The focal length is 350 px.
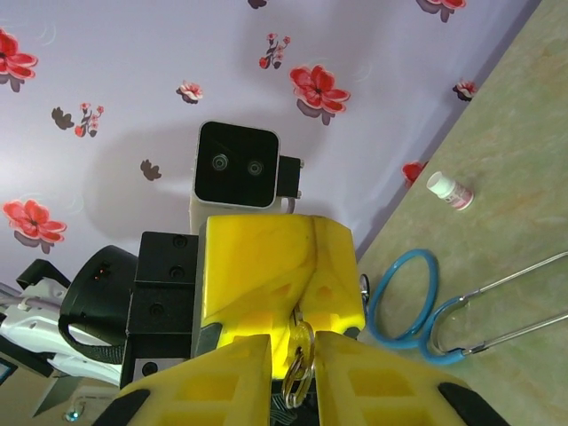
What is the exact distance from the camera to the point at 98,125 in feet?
2.050

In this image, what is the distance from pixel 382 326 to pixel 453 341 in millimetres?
130

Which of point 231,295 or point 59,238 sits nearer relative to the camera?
point 231,295

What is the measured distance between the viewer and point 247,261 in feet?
0.297

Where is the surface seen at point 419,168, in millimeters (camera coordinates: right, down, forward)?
(257, -88, 666)

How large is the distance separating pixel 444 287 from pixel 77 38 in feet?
2.290

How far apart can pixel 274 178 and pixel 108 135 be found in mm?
562

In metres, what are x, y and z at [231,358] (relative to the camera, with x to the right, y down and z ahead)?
(-0.012, 0.032, 0.076)

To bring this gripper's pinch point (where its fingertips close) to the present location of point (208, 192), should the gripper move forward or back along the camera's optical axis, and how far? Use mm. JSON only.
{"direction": "forward", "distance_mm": 81}

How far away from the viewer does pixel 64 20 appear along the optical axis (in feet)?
1.938

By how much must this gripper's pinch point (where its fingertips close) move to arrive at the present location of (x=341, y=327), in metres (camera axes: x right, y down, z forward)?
(0.014, -0.003, 0.007)

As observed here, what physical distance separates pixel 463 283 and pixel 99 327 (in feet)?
1.091

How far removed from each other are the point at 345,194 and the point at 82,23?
55.7cm

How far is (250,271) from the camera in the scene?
0.089 m

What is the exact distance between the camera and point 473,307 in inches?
12.89

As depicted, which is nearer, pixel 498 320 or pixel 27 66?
pixel 498 320

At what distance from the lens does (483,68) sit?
0.635m

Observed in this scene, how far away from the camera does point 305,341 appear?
91 millimetres

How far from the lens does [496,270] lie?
32.7cm

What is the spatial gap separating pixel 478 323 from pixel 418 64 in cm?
49.6

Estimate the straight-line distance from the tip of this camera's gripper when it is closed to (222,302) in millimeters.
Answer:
23

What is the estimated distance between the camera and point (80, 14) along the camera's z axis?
1.936ft

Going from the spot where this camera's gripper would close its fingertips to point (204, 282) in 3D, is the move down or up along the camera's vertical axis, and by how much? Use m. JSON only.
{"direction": "up", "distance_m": 0.018}

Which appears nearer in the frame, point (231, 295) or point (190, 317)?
point (231, 295)

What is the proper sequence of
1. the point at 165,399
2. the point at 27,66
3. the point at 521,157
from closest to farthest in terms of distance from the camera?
the point at 165,399, the point at 521,157, the point at 27,66

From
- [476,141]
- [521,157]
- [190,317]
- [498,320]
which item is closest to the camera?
[190,317]

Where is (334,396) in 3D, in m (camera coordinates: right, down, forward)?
(0.009, 0.033, 0.062)
